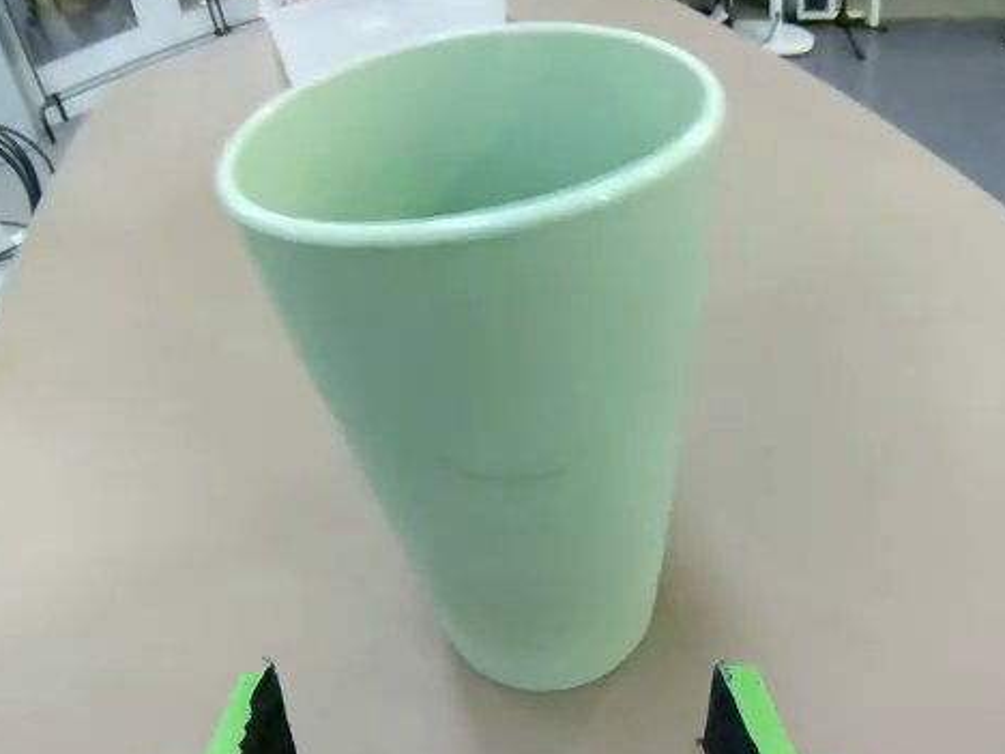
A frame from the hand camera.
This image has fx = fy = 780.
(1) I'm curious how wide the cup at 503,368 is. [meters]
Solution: 0.072
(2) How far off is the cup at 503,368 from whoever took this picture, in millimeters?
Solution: 116
